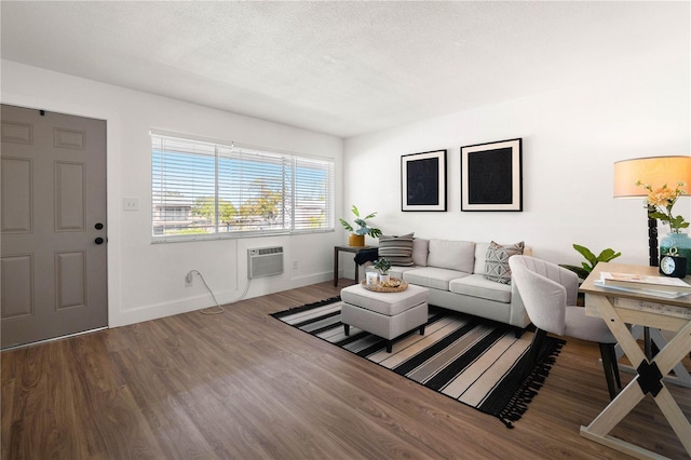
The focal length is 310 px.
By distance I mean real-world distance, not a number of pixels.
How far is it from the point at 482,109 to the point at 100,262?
4678mm

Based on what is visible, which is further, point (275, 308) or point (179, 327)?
point (275, 308)

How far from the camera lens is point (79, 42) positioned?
244 cm

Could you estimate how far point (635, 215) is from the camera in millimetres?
2998

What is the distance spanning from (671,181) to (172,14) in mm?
3575

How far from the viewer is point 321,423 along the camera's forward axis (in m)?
1.81

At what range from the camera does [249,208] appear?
14.5 feet

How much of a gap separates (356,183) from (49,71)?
13.1 ft

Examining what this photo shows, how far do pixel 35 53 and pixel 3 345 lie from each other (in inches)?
98.4

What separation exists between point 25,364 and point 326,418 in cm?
250

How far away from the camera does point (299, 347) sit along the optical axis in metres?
2.83

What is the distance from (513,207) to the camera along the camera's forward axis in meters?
3.74

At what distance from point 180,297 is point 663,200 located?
441cm

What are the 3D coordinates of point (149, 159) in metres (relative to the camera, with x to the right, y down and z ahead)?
(-2.18, -0.79, 3.51)

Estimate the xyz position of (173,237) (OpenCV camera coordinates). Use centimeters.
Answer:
(-204, 8, 372)

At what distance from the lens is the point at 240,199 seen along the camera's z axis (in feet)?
14.1

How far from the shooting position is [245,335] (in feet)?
10.1

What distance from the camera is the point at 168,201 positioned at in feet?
12.1

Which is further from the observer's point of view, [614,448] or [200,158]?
[200,158]

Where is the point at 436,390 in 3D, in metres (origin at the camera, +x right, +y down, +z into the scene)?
(0.62, 1.09, 2.15)

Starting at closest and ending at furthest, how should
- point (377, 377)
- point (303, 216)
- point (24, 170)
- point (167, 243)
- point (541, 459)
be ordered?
point (541, 459) < point (377, 377) < point (24, 170) < point (167, 243) < point (303, 216)

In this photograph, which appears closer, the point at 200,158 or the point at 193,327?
the point at 193,327

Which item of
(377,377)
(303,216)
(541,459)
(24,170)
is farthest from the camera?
(303,216)
